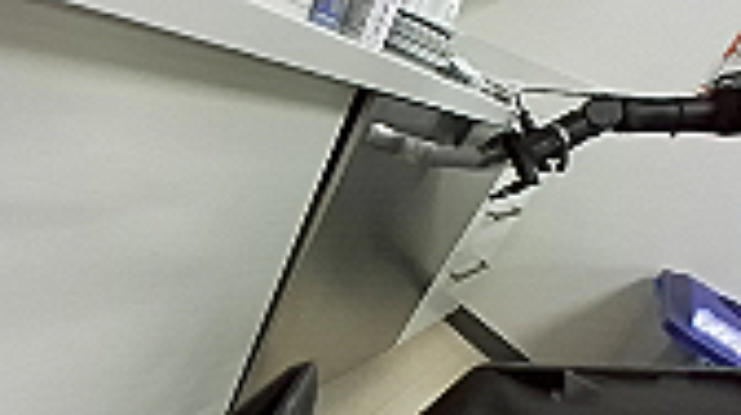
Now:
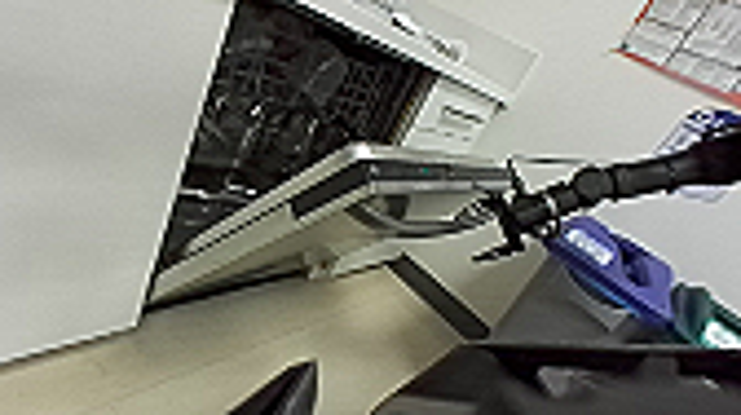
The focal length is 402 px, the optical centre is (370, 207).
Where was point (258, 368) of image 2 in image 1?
hidden
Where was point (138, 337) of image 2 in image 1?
hidden
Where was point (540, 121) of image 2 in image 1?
hidden
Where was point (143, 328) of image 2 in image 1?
hidden
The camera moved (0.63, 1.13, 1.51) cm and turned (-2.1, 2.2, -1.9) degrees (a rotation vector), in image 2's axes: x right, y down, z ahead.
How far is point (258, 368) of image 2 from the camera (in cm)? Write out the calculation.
In image 1: hidden, so can't triangulate
Depth by eye ≈ 109.7 cm
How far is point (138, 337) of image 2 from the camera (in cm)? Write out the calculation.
In image 1: hidden, so can't triangulate
Depth by eye ≈ 102.0 cm
